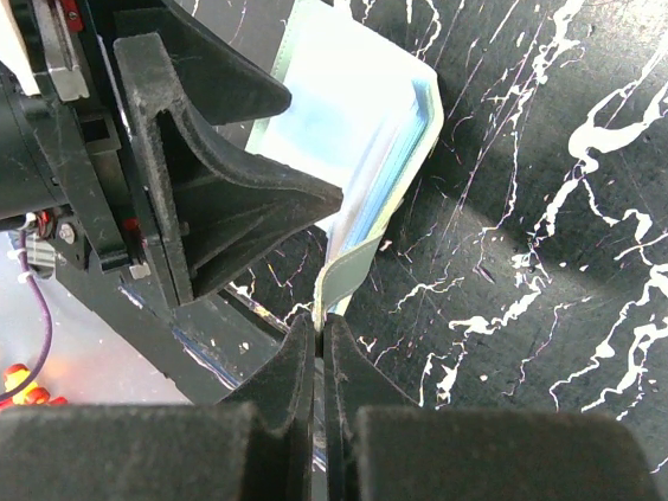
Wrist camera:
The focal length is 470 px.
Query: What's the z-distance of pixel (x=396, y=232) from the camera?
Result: That's 24.8 centimeters.
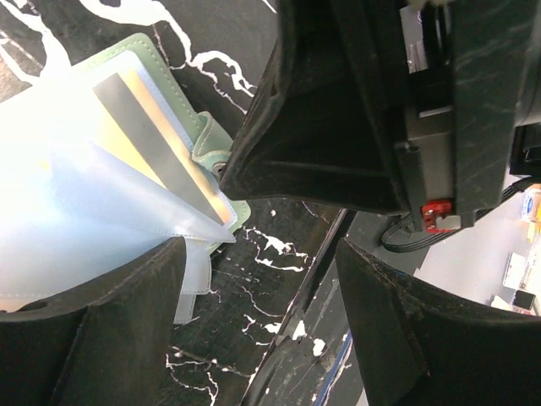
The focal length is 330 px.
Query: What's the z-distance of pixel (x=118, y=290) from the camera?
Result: That's 8.4 centimeters.
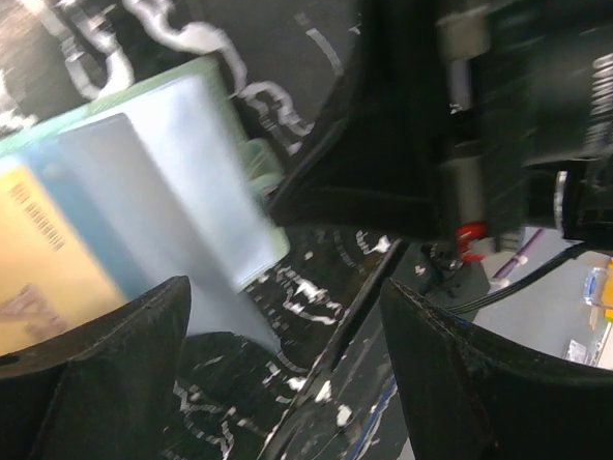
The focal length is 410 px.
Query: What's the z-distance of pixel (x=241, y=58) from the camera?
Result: That's 19.1 centimeters.
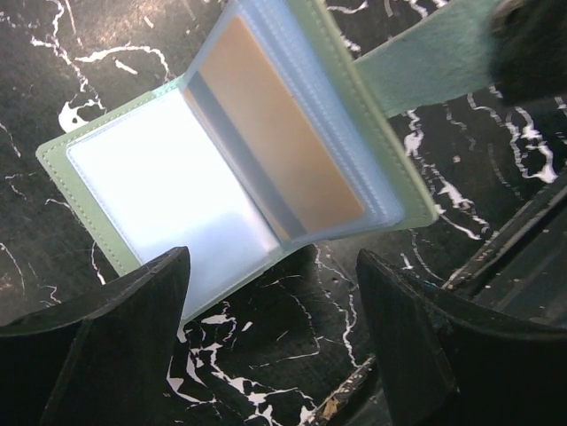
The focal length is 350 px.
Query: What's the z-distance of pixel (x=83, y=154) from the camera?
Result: That's 15.3 centimeters.
